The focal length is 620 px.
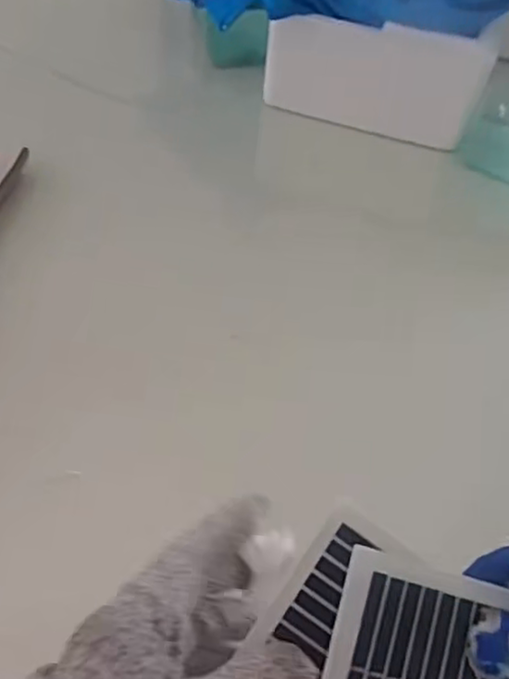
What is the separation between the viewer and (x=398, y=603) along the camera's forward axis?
26.5cm

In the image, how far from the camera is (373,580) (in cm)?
26.5

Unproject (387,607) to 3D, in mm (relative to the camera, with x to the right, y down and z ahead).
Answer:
(55, 111, 264)

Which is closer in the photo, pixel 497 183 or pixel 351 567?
pixel 351 567

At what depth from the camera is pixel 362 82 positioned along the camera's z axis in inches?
22.58

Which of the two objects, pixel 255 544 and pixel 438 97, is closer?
pixel 255 544

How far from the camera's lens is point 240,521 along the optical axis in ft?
0.89

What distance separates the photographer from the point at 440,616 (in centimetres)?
26.6

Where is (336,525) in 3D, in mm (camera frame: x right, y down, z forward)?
(35, 79, 268)

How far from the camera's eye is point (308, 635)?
0.854 ft

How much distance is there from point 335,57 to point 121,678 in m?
0.53

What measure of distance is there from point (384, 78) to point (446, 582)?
45.2cm

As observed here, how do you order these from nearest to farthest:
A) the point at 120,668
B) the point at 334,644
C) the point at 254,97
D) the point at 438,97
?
1. the point at 120,668
2. the point at 334,644
3. the point at 438,97
4. the point at 254,97

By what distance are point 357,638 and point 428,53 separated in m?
0.48

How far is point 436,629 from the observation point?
26.5 centimetres

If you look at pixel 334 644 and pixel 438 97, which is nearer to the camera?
pixel 334 644

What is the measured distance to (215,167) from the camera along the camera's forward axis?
0.68 meters

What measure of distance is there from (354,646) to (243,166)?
0.52m

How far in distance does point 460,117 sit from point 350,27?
128 mm

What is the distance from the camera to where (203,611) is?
10.95 inches

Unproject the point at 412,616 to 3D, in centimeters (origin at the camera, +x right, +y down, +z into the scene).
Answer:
(6.6, 11.6, 26.5)

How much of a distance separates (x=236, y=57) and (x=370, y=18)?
0.16 metres

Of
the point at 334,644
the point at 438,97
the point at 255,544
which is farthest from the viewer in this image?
the point at 438,97
